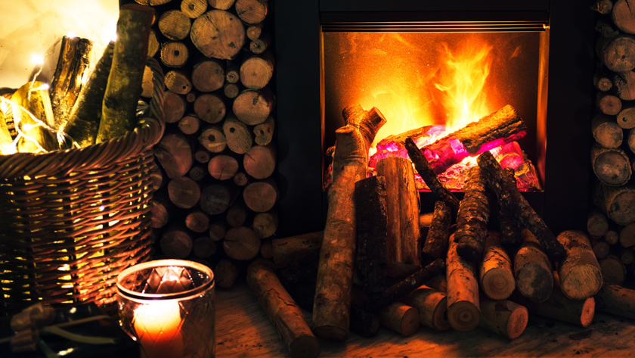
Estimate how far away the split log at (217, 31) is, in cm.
215.6
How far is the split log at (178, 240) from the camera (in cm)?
231.2
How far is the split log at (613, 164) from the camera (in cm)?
210.5
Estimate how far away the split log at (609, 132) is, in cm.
210.5
